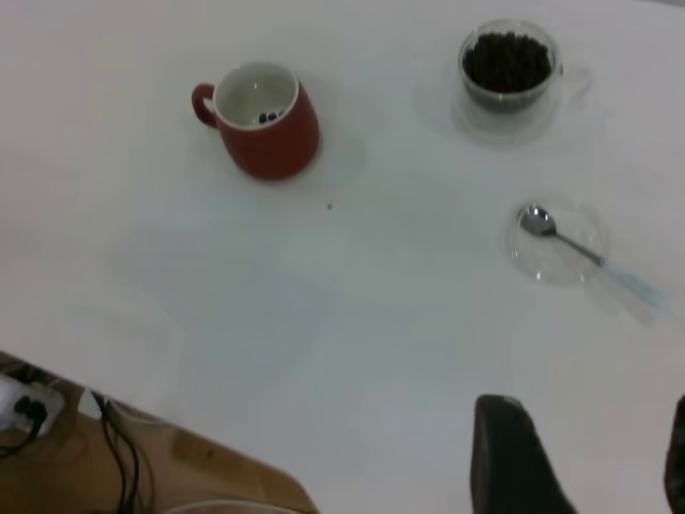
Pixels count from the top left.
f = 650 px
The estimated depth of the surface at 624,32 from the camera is 648 mm.
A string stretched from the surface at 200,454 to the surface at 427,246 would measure 673 mm.
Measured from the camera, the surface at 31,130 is 702 mm away.
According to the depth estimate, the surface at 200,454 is 1085 mm from the camera.
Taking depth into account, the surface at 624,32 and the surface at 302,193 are 355 mm apart.
